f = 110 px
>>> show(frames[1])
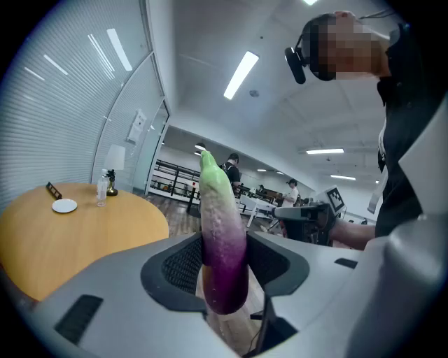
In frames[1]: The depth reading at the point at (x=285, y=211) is 0.2 meters.
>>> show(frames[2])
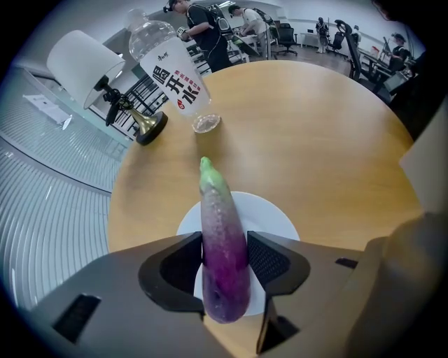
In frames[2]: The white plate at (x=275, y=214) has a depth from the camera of 0.1 meters.
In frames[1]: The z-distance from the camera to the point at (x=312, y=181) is 4.3 meters.
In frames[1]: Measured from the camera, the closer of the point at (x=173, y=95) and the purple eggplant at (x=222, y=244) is the purple eggplant at (x=222, y=244).
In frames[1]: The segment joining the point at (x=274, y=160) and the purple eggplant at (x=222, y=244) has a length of 4.1 meters.
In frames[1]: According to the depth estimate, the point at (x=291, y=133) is 3.4 meters from the camera.
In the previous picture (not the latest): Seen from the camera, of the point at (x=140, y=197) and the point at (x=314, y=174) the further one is the point at (x=314, y=174).
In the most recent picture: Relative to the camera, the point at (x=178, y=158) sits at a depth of 0.2 meters.
